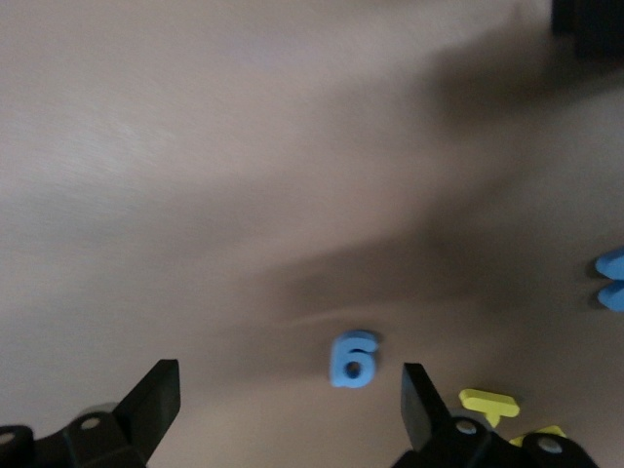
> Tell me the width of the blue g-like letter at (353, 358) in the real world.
approx. 26 mm
